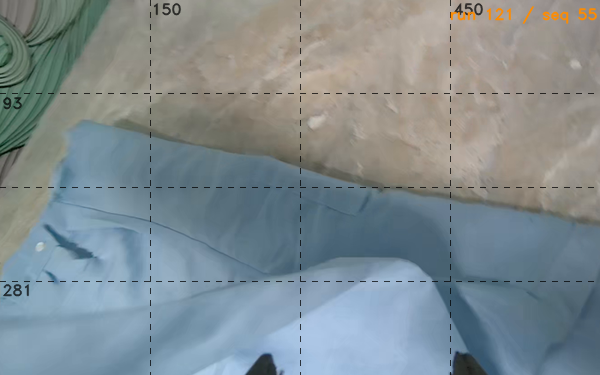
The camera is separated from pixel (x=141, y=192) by 15.8 in.
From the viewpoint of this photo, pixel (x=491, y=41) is 10.6 in away.
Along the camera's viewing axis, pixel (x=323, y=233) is 10.0 in out.
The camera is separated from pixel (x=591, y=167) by 7.5 in.
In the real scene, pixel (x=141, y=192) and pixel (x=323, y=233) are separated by 9.8 in, point to point.
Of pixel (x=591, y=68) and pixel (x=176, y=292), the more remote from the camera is pixel (x=176, y=292).
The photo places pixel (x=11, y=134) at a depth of 26.1 in.
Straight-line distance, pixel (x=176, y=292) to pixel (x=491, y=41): 15.2 in.
